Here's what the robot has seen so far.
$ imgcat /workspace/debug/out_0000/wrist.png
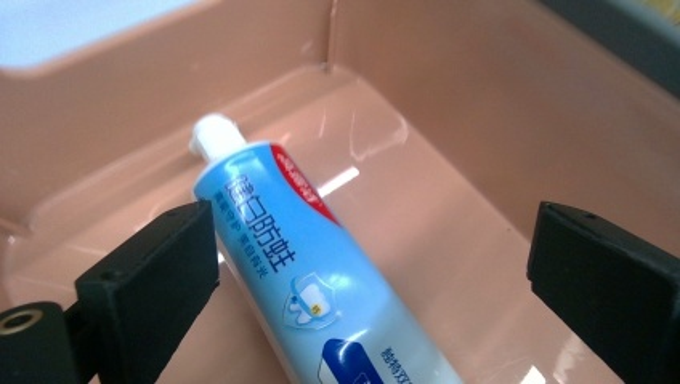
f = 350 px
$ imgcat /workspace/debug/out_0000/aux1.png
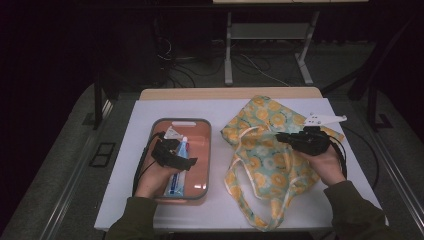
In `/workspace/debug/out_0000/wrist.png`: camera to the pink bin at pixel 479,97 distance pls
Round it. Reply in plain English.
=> The depth of the pink bin at pixel 479,97 is 5 in.
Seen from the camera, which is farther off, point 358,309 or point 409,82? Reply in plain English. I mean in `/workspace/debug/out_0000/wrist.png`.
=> Measured from the camera, the farther of point 358,309 and point 409,82 is point 409,82.
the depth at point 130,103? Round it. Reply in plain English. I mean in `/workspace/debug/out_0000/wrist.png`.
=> The z-distance from the camera to point 130,103 is 5 in.
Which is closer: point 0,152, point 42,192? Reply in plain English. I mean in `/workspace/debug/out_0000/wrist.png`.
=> In the depth comparison of point 0,152 and point 42,192, the closer one is point 0,152.
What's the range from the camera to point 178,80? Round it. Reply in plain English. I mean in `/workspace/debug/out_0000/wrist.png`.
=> Looking through the camera, point 178,80 is about 6 in away.
